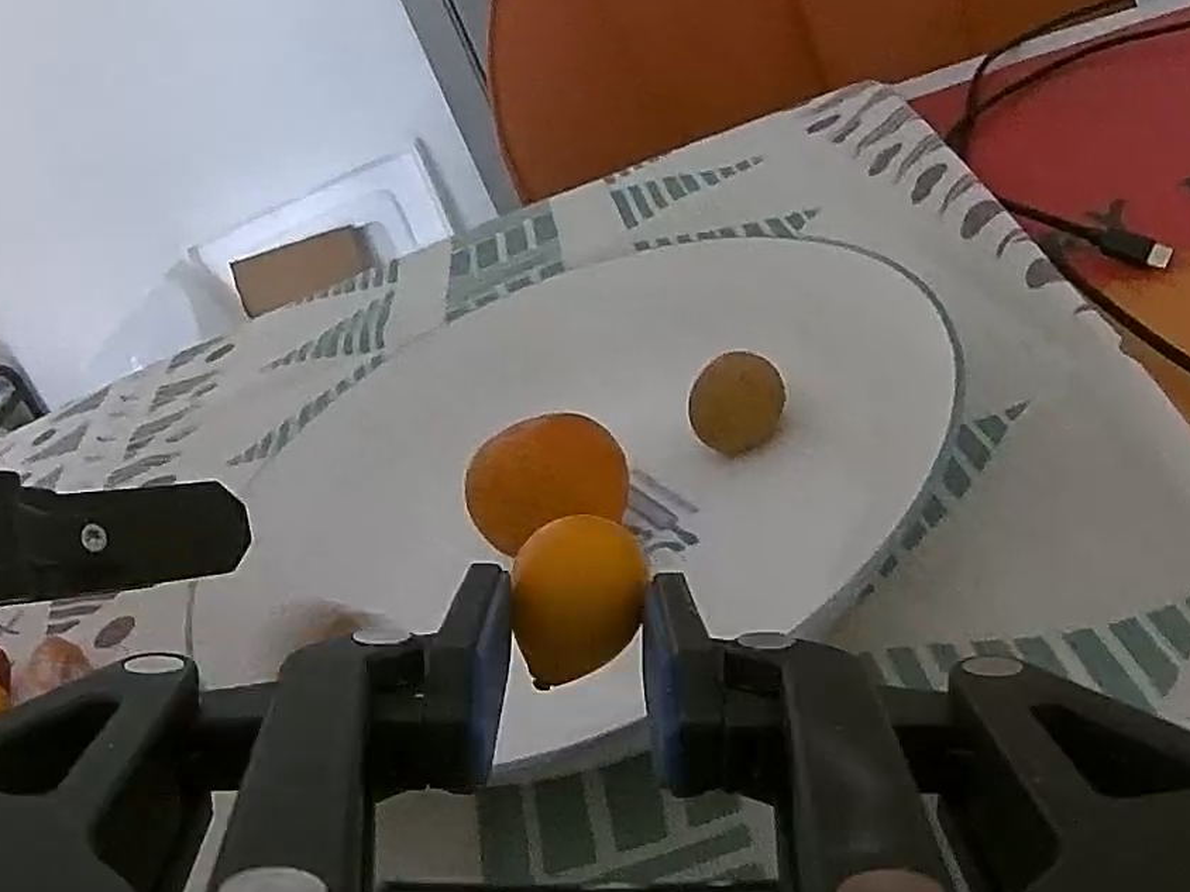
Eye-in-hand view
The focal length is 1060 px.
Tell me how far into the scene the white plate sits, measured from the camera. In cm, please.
27.9 centimeters or so.
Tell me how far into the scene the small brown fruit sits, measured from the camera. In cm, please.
27.8 centimeters or so.
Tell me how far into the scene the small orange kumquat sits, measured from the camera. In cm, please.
12.8 centimeters or so.
